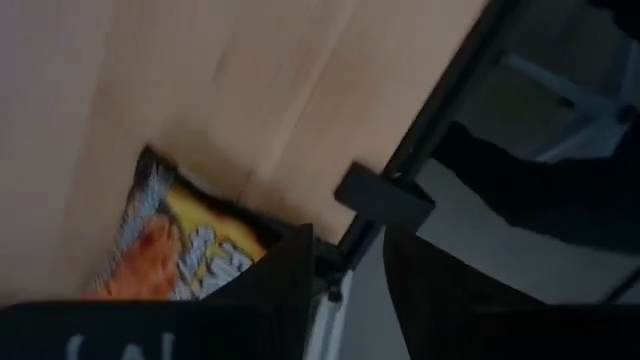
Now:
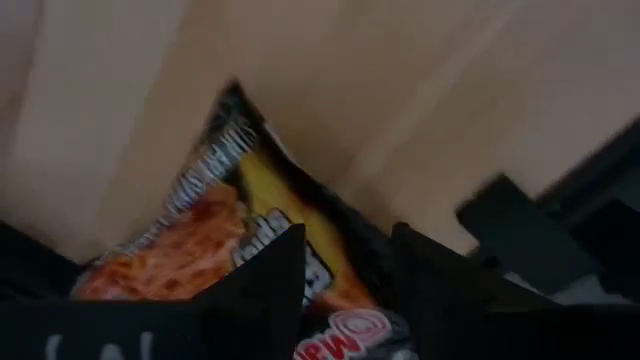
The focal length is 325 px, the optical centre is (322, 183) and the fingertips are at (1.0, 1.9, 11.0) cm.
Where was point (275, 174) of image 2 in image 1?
[193, 198]
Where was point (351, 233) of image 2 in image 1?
[261, 227]
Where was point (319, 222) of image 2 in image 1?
[234, 225]
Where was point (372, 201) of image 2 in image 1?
[273, 199]
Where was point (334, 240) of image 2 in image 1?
[250, 235]
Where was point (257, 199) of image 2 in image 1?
[185, 221]
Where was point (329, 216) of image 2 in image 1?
[241, 219]
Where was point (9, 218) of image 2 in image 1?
out of view
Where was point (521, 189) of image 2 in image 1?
[370, 169]
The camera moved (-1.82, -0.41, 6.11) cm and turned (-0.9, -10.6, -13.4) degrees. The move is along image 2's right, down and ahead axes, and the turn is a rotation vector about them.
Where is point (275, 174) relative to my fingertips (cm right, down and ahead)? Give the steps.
In image 1: (193, 198)
Lens distortion: small
With the camera's turn undone = (193, 198) rotated by (0.9, 10.6, 13.4) degrees = (259, 170)
Parallax in x = 259 - 275 = -16 px
Pixels from centre = 259 - 322 = -63 px
Depth = (focal length × move right - pixels from centre × move ahead) / parallax = (325 × (-1.82) - (-63) × 6.11) / (-16) = (-591.5 - (-384.93)) / (-16) = -206.57 / (-16) = 12.9 cm
Right of the camera = (x - centre x) × depth / focal length = (275 - 322) × 12.9 / 325 = -1.9 cm
Down from the camera = (y - centre y) × depth / focal length = (174 - 183) × 12.9 / 325 = -0.4 cm
From the fingertips = (right, down, depth) - fingertips = (-1.9, -0.4, 12.9) - (1.0, 1.9, 11.0) = (-2.9, -2.3, 1.9) cm
Is that point where the fingertips would close? no
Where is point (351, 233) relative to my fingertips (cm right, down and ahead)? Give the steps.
In image 1: (261, 227)
Lens distortion: small
With the camera's turn undone = (261, 227) rotated by (0.9, 10.6, 13.4) degrees = (314, 213)
Parallax in x = 314 - 351 = -37 px
Pixels from centre = 314 - 322 = -8 px
Depth = (focal length × move right - pixels from centre × move ahead) / parallax = (325 × (-1.82) - (-8) × 6.11) / (-37) = (-591.5 - (-48.88)) / (-37) = -542.62 / (-37) = 14.7 cm
Right of the camera = (x - centre x) × depth / focal length = (351 - 322) × 14.7 / 325 = 1.3 cm
Down from the camera = (y - centre y) × depth / focal length = (233 - 183) × 14.7 / 325 = 2.3 cm
From the fingertips = (right, down, depth) - fingertips = (1.3, 2.3, 14.7) - (1.0, 1.9, 11.0) = (0.3, 0.4, 3.7) cm
Is that point where the fingertips would close? no
